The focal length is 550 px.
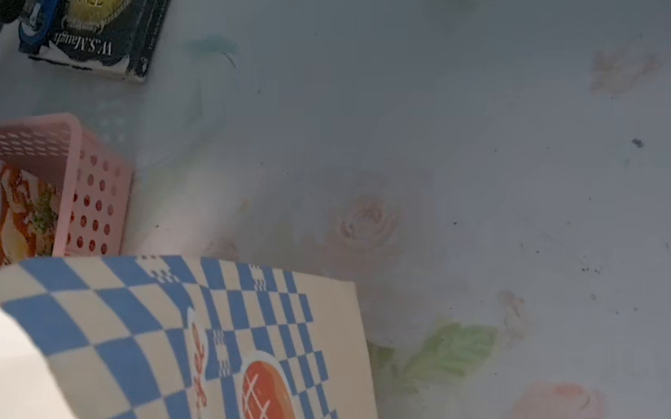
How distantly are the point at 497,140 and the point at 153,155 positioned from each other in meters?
0.25

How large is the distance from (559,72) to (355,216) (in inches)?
5.25

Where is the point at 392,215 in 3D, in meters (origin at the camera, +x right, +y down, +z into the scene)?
(0.032, 0.006, 0.379)

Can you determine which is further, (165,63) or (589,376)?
(165,63)

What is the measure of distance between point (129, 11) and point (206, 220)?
0.18 metres

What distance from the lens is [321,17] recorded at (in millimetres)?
426

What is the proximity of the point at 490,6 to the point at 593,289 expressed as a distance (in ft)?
0.56

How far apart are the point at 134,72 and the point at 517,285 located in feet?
1.05

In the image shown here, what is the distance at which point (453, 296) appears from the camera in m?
0.36

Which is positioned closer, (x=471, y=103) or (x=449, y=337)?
(x=449, y=337)

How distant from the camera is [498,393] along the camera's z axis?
34.2cm

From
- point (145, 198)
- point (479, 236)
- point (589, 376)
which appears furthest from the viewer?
point (145, 198)

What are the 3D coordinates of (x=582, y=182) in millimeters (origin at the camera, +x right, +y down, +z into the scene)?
(128, -10, 357)

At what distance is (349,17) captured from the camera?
0.42 m

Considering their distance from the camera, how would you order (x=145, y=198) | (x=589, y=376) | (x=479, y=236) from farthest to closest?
(x=145, y=198), (x=479, y=236), (x=589, y=376)

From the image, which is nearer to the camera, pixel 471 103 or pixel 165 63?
pixel 471 103

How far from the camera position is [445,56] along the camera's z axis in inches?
15.55

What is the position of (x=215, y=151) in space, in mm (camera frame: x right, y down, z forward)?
(-94, -41, 426)

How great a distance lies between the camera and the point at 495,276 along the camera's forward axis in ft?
1.17

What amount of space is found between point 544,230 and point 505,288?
3.6 centimetres

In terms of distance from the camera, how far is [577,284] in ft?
1.13

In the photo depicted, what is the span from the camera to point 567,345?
1.113 ft

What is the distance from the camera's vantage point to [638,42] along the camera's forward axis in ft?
1.21
